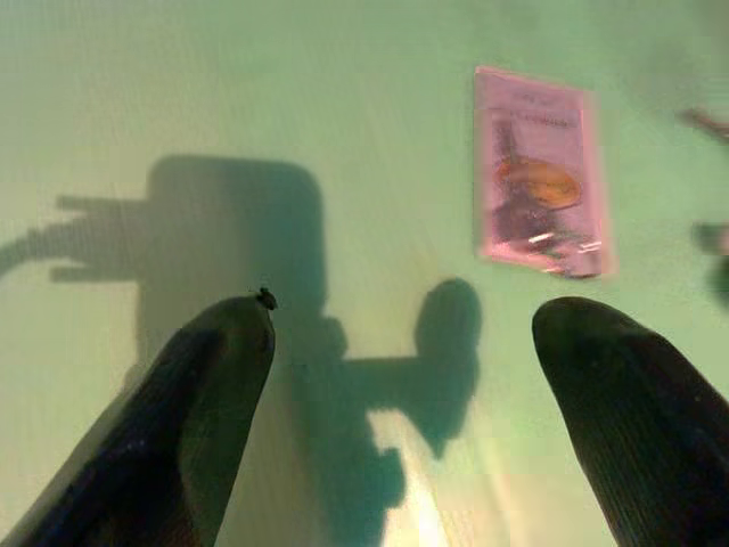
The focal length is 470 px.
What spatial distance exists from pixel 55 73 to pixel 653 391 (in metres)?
0.17

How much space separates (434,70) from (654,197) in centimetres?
10.1

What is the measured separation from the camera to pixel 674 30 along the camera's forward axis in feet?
0.72

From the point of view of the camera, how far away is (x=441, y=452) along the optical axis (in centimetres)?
13.1

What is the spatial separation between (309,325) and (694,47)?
230mm

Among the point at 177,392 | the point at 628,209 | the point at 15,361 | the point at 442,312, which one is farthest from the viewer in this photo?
the point at 628,209

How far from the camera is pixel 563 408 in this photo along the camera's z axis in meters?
0.09

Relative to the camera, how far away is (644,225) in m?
0.18

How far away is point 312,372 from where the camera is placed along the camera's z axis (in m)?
0.13

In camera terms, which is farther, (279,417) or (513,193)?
(513,193)

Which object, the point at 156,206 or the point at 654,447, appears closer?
the point at 654,447

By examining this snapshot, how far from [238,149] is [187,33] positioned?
45mm

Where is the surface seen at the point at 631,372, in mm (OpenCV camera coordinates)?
(40, 15, 70)

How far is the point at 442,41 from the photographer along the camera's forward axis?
0.580ft

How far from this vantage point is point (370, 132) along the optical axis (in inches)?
6.17

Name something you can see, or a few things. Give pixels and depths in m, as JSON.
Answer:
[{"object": "packet", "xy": [541, 188], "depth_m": 0.166}]

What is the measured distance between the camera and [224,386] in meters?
0.07

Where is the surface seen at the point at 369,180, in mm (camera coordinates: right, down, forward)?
(0, -31, 151)
